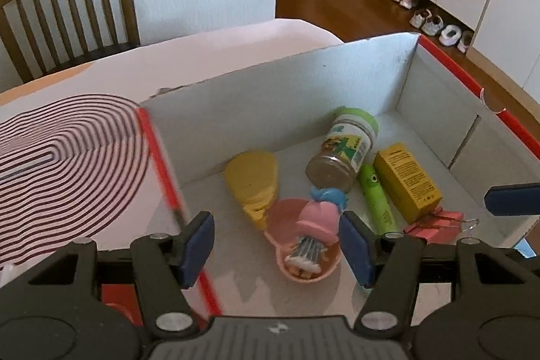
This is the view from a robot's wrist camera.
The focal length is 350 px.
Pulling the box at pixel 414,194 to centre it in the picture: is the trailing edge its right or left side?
right
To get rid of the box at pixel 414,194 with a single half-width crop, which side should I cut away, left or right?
right
